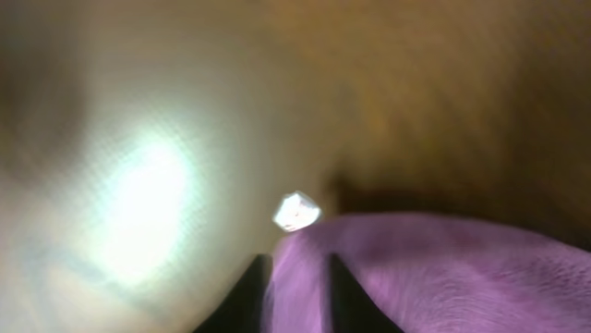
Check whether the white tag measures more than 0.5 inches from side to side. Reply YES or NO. YES
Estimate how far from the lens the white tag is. 7.4 inches
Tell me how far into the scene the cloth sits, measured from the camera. 7.0 inches
